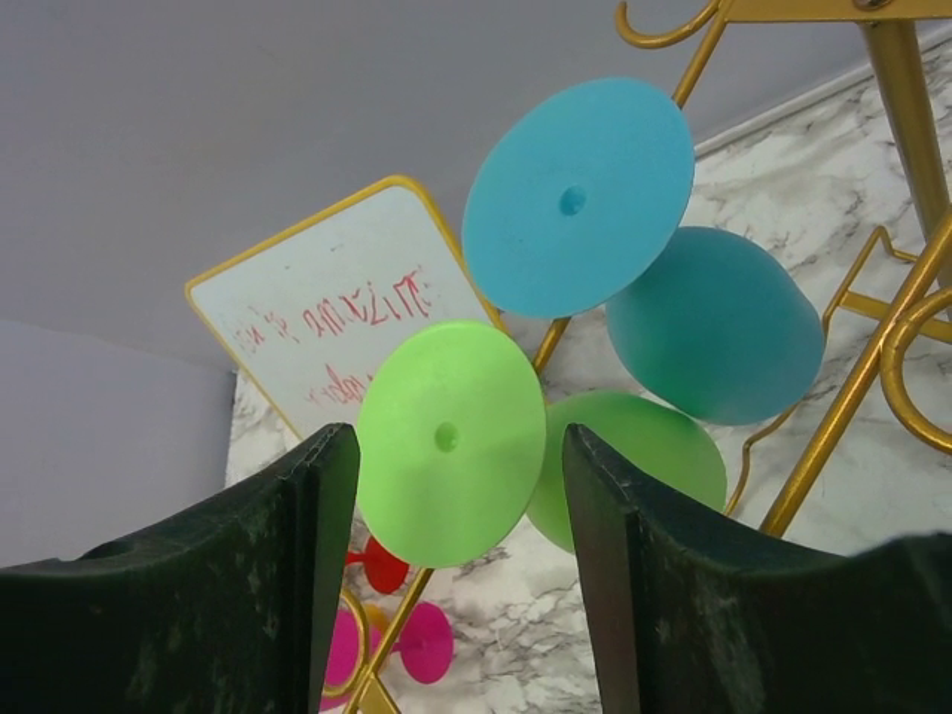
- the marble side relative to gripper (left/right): Right.
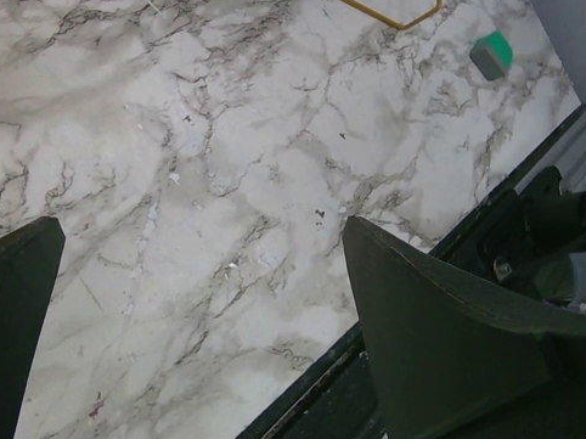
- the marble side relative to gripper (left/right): Left.
